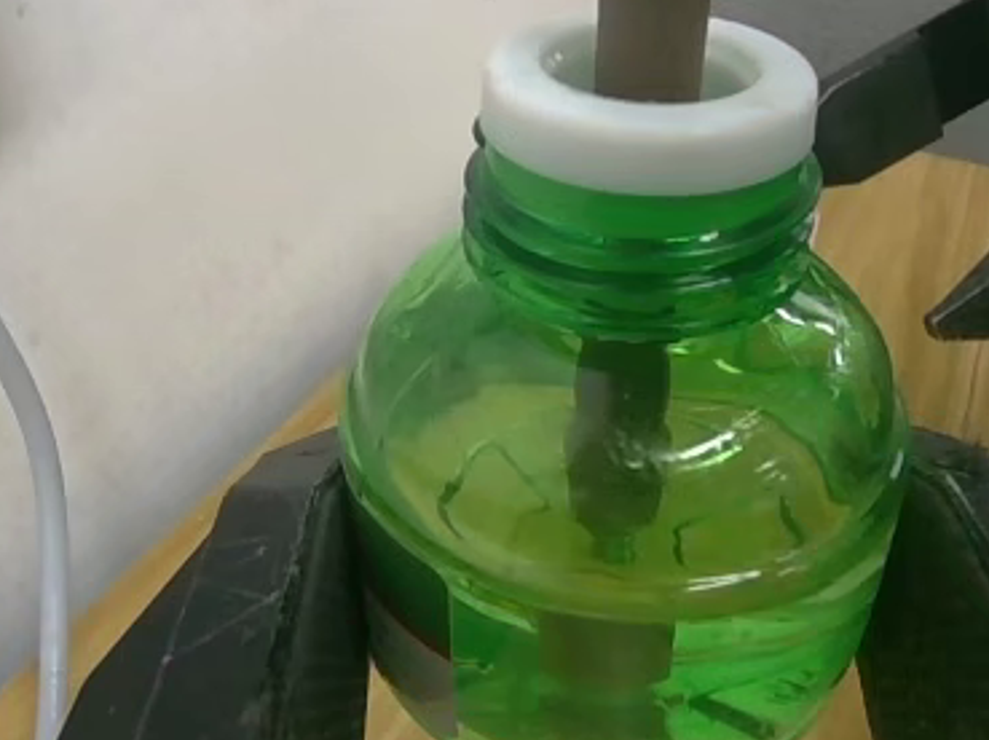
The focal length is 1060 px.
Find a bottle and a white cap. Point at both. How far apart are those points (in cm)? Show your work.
Bottle: at (620, 427), depth ≈ 7.2 cm
White cap: at (580, 138), depth ≈ 6.4 cm
Difference in the image plane ≈ 1.8 cm
Depth difference = 7.2 - 6.4 = 0.8 cm
Straight-line distance = sqrt(difference in the image plane^2 + depth difference^2) = sqrt(1.8^2 + 0.8^2) = 2.0 cm
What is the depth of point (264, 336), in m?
0.391
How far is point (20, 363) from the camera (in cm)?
25.0
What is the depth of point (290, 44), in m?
0.355
